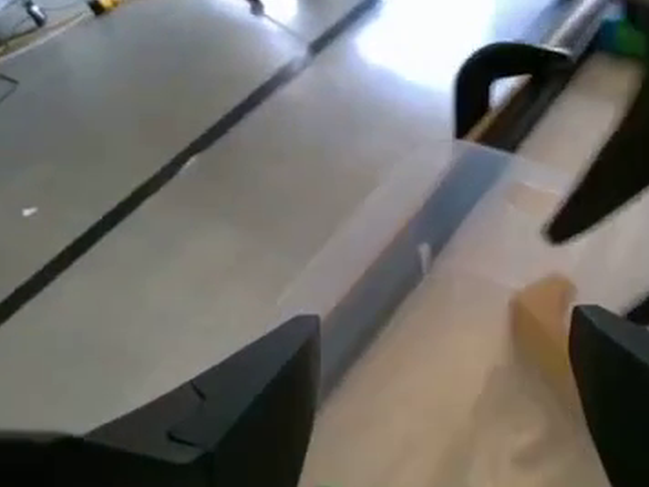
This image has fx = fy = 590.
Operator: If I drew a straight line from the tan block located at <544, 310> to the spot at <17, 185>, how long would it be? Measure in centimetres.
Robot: 206.7cm
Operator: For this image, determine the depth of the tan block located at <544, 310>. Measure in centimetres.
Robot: It's about 25.6cm away.
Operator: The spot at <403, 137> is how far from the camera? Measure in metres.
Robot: The spot at <403, 137> sits about 1.769m away.
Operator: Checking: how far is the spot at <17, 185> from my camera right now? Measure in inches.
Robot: Its depth is about 78.5in.
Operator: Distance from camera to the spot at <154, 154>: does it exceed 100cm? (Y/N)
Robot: Y
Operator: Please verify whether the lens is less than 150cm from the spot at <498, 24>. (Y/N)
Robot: N
